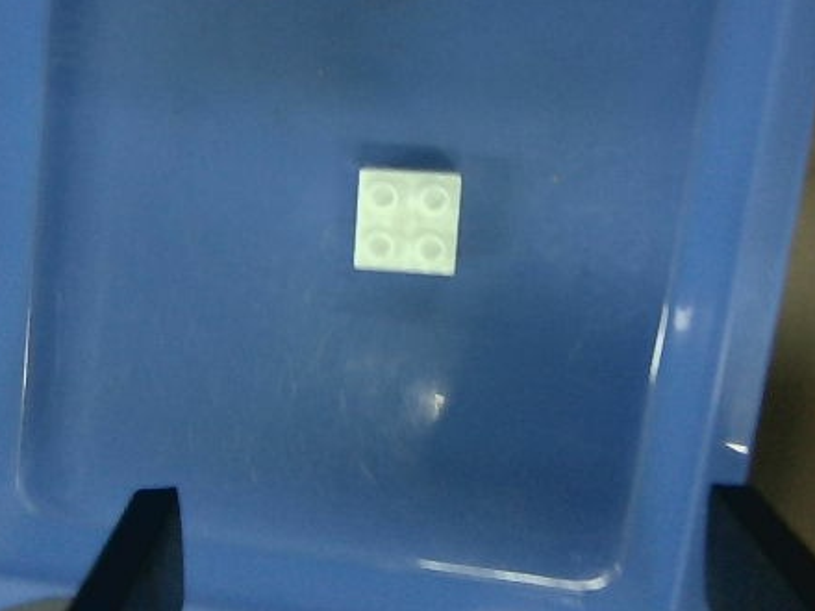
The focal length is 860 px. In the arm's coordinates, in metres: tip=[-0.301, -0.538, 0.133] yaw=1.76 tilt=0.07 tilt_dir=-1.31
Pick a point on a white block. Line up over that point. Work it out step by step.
White block: at (406, 208)
Going straight down, the gripper lands at: (445, 308)
Error right in the picture ≈ -0.013 m
Error up in the picture ≈ 0.038 m
Picture right, in the arm's axes = (cos(yaw), sin(yaw)) = (cos(1.76), sin(1.76)) = (-0.188, 0.982)
Picture up, in the arm's axes = (-sin(yaw), cos(yaw)) = (-0.982, -0.188)
Move = error right × picture right + error up × picture up = -0.013 × (-0.188, 0.982) + 0.038 × (-0.982, -0.188) = (-0.035, -0.020) m
Goal = tip + move = (-0.301, -0.538) + (-0.035, -0.020) = (-0.336, -0.558) m
Distance to move = √((-0.035)² + (-0.020)²) = 0.040 m
Lined up before moving (within 0.02 m)? 0.040 ≥ 0.02, so no
